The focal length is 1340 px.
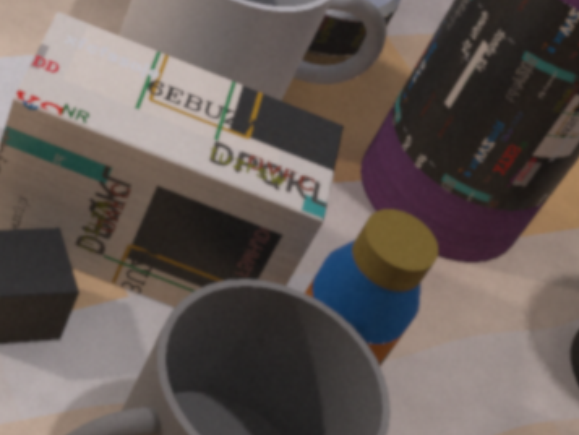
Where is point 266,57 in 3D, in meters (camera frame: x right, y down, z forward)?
(-0.011, -0.075, 0.631)

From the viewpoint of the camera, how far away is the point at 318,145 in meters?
0.56

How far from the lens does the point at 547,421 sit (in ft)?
2.03

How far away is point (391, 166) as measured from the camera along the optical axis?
654mm

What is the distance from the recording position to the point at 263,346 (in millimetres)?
530

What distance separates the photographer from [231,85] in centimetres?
56.5

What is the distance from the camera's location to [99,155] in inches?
20.76

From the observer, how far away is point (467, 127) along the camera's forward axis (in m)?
0.61

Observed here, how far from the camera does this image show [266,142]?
550 millimetres

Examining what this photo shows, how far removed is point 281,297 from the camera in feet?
1.67
